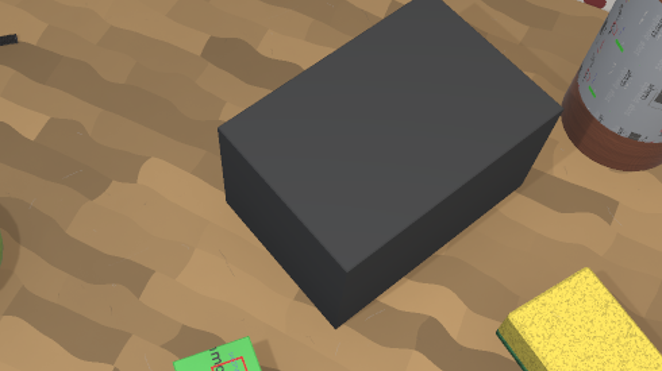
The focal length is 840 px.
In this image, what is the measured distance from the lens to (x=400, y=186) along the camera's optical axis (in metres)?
0.483

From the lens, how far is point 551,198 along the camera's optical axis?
0.600 m

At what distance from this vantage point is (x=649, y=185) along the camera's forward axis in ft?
1.999

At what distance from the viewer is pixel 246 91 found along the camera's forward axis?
62.8 cm

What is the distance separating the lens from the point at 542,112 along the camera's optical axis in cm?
51.3

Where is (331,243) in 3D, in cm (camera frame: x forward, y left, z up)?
(46.4, 0.0, -3.2)

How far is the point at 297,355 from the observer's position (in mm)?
534

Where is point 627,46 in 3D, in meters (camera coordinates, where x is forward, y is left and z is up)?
(0.526, -0.180, 0.085)

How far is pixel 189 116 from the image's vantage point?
2.017 ft

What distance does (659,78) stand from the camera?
523 mm

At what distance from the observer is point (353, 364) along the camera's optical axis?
0.534 metres
